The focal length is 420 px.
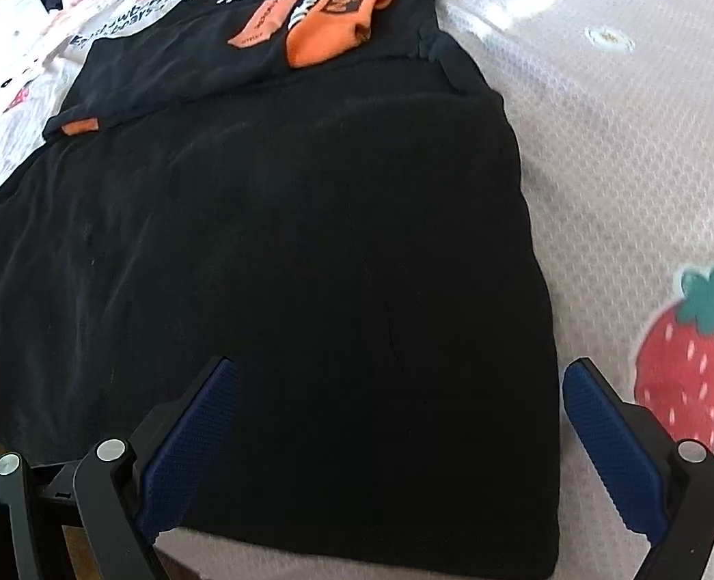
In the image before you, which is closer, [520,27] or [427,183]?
[427,183]

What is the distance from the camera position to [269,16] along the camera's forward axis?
0.893 feet

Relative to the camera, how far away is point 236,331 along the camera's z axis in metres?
0.16

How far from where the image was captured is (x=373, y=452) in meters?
0.13

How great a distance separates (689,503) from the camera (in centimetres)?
4.9

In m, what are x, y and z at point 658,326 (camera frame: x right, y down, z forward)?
(0.102, 0.015, 0.117)

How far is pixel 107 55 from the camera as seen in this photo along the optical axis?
0.33 metres

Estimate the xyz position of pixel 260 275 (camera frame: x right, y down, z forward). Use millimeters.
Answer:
(-38, -5, 164)

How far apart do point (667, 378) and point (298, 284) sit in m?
0.14

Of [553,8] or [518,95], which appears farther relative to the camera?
[553,8]

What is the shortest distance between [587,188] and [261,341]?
14.2 centimetres

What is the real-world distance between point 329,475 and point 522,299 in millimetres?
86

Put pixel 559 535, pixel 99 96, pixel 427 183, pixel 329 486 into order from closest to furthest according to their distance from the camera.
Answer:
pixel 559 535 < pixel 329 486 < pixel 427 183 < pixel 99 96

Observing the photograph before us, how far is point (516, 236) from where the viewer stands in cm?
13.3

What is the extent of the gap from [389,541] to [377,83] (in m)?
0.21

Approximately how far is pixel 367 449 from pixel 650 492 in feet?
0.29

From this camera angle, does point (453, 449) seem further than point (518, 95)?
No

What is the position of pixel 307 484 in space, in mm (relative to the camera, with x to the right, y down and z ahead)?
(-18, 67, 133)

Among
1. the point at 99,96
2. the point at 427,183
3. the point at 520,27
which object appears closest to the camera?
the point at 427,183

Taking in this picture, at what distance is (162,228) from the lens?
0.20m

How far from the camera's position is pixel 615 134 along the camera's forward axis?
0.15 meters

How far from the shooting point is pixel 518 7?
0.23 metres
